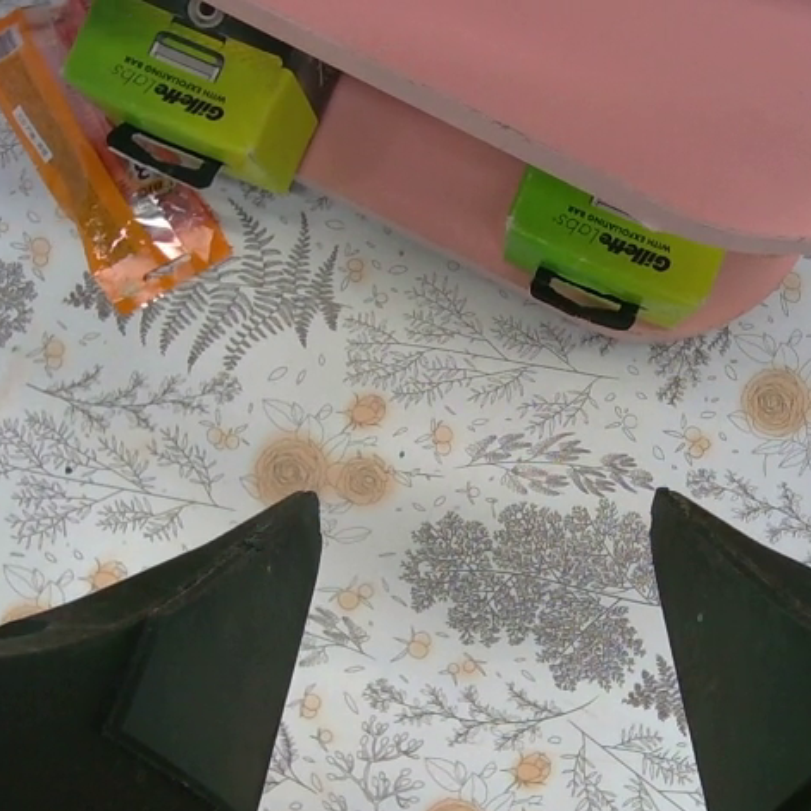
To nudge the orange snack pack located at <152, 233> with the gripper, which way should the gripper head, left or right, from the camera's view? left
If the photo were mistakenly rotated 180 degrees and then flipped left-to-right, which side of centre would the orange snack pack located at <152, 233> be on, right or left? left
